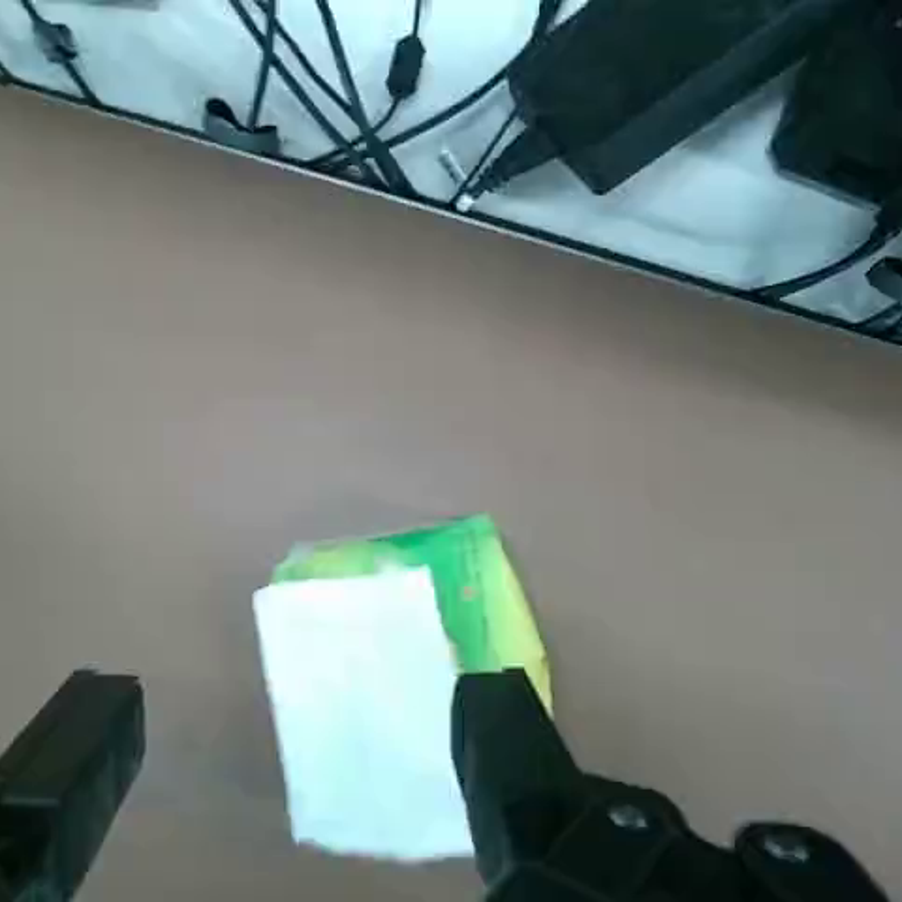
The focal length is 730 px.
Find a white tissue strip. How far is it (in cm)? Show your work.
Position in the image: (354, 649)
Endpoints: (346, 579), (381, 857)
Apparent size = √((381 - 346)² + (857 - 579)²) = 280 px
Physical size ≈ 10.8 cm
Depth = focal length · physical size / apparent size = 730 · 10.8 / 280 = 28.2 cm
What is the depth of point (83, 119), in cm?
41.9
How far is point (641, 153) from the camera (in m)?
0.349
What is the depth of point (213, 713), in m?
0.361
